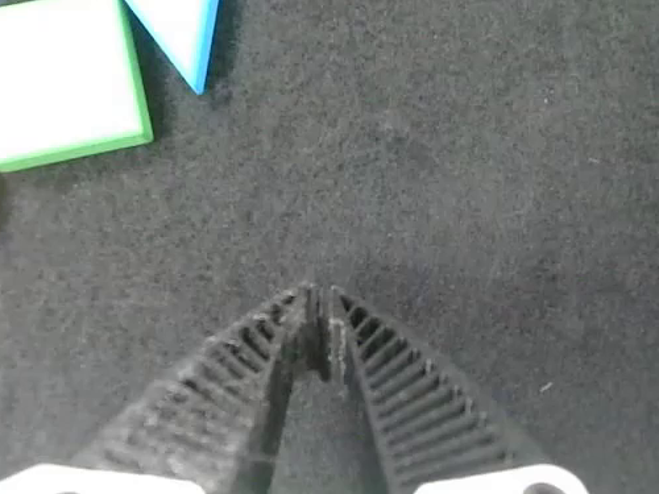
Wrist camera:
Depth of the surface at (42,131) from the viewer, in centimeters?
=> 13.4
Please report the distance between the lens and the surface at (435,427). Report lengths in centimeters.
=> 9.1
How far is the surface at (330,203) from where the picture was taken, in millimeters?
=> 143
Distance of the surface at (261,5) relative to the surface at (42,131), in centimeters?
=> 5.8
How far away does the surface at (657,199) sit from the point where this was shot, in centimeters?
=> 14.2
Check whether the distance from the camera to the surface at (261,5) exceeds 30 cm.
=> nope
